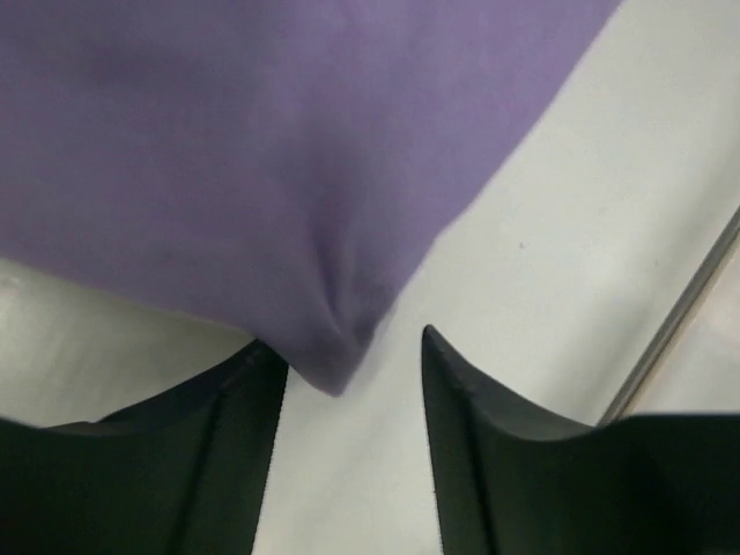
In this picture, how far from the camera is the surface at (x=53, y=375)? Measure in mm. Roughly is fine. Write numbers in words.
One hundred fourteen millimetres.

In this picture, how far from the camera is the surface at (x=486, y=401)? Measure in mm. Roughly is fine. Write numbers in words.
Eighty-five millimetres.

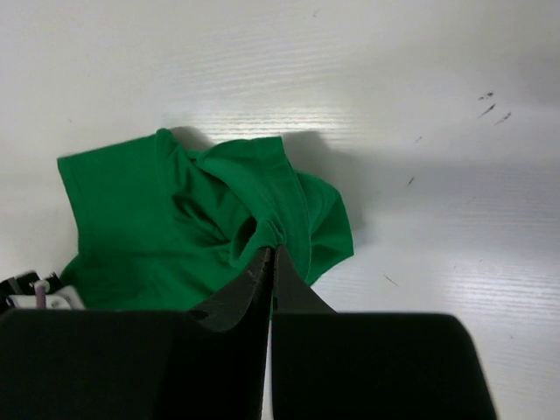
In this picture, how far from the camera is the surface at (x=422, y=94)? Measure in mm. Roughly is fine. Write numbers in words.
Two hundred eighty-four millimetres.

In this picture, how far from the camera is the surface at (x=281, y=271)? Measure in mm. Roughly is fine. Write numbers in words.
One hundred nine millimetres.

